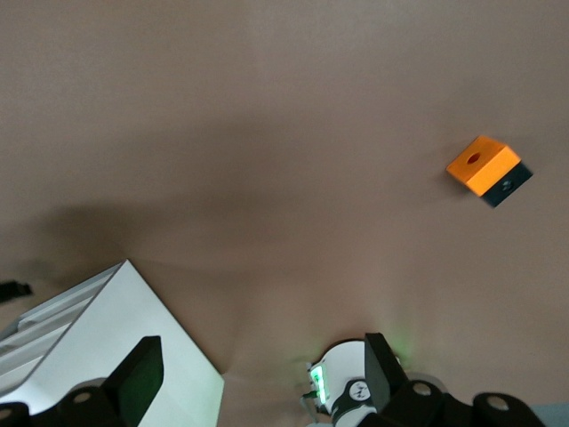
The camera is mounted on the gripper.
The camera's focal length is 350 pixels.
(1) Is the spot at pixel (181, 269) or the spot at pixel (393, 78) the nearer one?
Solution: the spot at pixel (393, 78)
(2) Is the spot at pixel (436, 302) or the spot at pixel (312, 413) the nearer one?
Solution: the spot at pixel (436, 302)
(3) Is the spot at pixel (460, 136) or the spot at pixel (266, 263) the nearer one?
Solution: the spot at pixel (460, 136)
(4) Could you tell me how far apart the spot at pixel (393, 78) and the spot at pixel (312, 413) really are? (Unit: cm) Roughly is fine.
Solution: 72 cm
